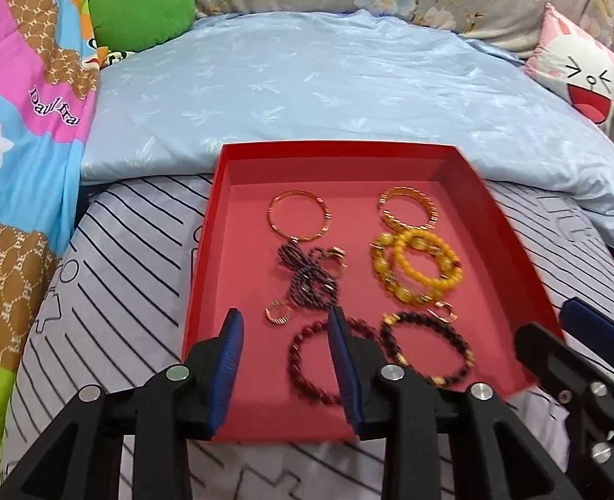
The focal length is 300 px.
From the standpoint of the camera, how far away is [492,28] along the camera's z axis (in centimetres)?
70.0

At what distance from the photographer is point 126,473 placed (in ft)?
0.41

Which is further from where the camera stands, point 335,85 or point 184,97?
point 335,85

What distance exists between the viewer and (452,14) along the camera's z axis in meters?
0.71

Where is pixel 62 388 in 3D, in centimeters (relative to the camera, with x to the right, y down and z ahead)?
(-17.6, 10.6, 15.1)

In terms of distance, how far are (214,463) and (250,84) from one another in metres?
0.43

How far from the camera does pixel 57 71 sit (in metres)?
0.30

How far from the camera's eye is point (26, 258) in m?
0.20

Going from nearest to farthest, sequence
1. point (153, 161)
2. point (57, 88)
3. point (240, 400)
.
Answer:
point (240, 400), point (153, 161), point (57, 88)

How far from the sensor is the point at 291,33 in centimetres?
59.8

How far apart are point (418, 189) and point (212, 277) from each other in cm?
22.0

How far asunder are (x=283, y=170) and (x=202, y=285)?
0.486 feet

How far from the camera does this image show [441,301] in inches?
8.52

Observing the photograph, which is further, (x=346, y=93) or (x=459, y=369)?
(x=346, y=93)

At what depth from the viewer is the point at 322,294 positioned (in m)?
0.21

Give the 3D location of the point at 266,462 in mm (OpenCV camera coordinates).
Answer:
(-21, 125, 145)

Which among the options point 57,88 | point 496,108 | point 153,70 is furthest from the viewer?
point 153,70

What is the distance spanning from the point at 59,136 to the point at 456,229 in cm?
47.6

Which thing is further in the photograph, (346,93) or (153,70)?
(153,70)

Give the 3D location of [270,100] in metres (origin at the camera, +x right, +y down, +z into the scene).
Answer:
(-0.044, -0.187, 0.345)

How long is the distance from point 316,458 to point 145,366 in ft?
0.41

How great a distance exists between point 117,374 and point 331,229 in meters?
0.21

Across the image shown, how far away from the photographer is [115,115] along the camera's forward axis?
12.52 inches
